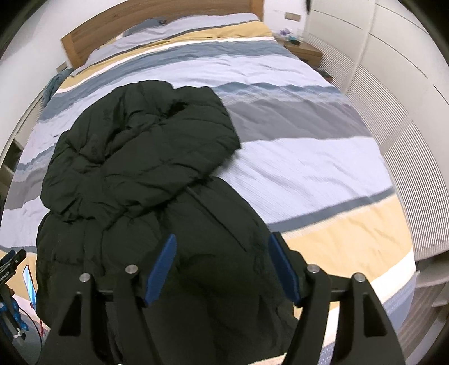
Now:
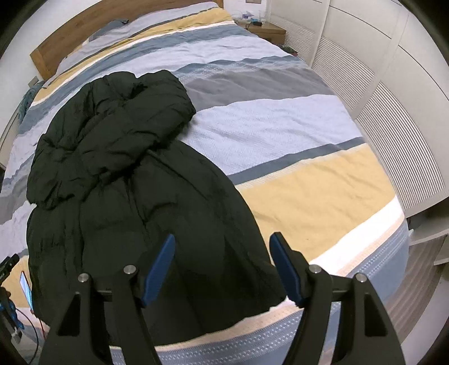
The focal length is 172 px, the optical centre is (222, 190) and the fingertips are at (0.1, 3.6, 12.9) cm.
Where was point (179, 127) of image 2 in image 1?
[221, 162]
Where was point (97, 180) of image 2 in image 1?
[125, 210]
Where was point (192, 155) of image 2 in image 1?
[234, 198]
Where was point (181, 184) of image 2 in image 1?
[221, 231]
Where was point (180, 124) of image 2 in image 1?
[223, 159]
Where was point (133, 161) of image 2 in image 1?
[169, 197]
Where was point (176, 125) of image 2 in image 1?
[219, 161]
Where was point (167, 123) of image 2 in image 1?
[211, 159]
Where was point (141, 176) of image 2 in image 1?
[177, 216]
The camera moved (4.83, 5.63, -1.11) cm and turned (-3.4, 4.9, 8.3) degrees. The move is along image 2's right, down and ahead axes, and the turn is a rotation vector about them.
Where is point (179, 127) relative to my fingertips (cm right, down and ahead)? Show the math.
Match in image 1: (221, 162)
Lens distortion: too large to triangulate
Estimated depth ≈ 31.3 cm
Right of the camera ≈ -8.4 cm
Down from the camera ≈ -12.2 cm
From the fingertips = (right, down, depth) - fingertips = (-8.4, -12.2, 31.3) - (0.1, 3.6, 12.9) = (-8.5, -15.8, 18.4) cm
If I closed now, would that point be between the fingertips? no
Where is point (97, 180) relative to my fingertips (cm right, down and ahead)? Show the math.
Match in image 1: (125, 210)
Lens distortion: too large to triangulate
Estimated depth ≈ 23.7 cm
Right of the camera ≈ -21.3 cm
Down from the camera ≈ -1.7 cm
From the fingertips = (right, down, depth) - fingertips = (-21.3, -1.7, 23.7) - (0.1, 3.6, 12.9) = (-21.4, -5.3, 10.8) cm
If I closed now, would that point be between the fingertips? no
